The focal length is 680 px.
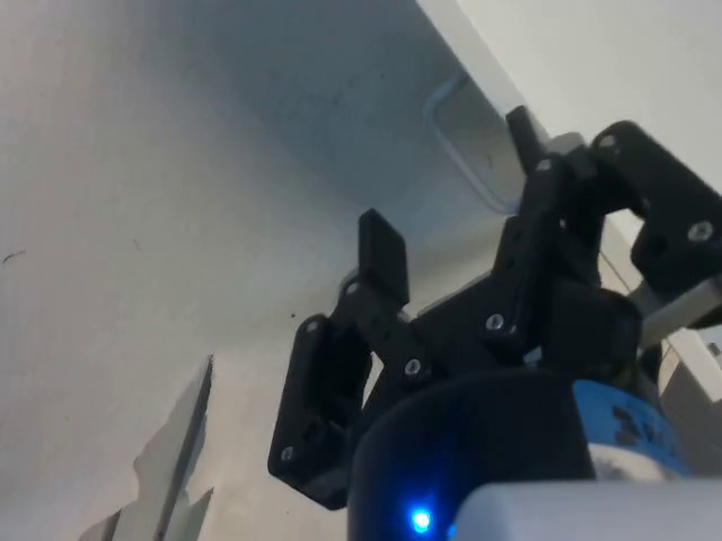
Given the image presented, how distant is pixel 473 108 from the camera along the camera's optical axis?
512 mm

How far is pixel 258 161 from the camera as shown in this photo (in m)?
0.48

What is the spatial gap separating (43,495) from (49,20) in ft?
1.11

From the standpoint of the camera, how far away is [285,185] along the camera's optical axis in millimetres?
494

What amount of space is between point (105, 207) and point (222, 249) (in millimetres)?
83

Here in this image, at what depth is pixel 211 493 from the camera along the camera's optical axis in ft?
1.81

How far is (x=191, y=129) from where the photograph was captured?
0.47 m

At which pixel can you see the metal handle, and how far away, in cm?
(466,170), 52.6 cm

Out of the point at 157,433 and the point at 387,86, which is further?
the point at 157,433

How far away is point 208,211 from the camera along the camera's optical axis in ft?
1.60

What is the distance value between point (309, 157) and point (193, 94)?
0.09 meters

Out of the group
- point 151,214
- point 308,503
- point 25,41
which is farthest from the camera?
point 308,503

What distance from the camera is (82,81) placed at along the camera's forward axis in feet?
1.45

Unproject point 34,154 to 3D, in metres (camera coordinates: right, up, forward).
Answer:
(-0.213, 0.083, 0.447)

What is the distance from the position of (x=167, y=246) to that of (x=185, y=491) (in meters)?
0.20

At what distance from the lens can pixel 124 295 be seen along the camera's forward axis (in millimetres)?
491

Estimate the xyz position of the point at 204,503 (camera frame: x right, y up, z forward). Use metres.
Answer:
(-0.127, -0.177, 0.553)

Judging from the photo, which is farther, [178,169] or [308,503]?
[308,503]
